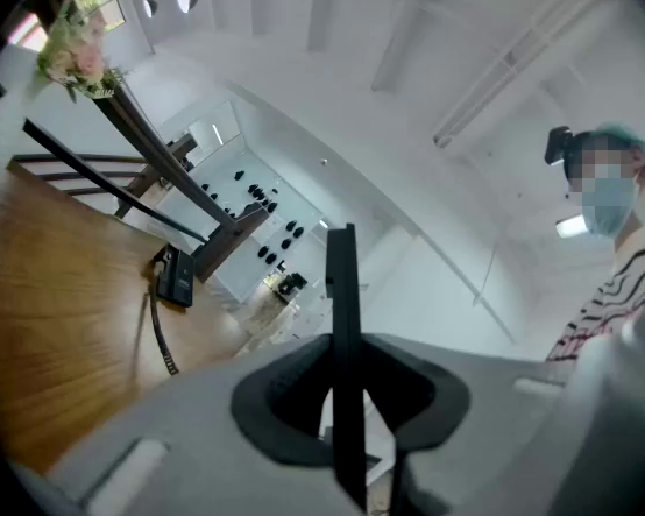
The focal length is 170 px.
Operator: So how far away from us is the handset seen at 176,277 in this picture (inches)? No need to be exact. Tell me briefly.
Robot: The depth of the handset seen at 176,277 is 20 in.
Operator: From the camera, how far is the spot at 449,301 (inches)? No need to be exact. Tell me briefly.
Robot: The camera sees the spot at 449,301 at a depth of 65 in.
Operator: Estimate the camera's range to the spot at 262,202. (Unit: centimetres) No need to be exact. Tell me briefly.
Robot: Seen from the camera, the spot at 262,202 lies at a depth of 369 cm.
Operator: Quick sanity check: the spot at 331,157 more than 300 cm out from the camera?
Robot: no
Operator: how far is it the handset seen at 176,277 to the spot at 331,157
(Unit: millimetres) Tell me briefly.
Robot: The handset seen at 176,277 and the spot at 331,157 are 1920 mm apart.
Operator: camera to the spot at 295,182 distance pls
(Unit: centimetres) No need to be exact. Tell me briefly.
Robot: The range from the camera to the spot at 295,182 is 378 cm.
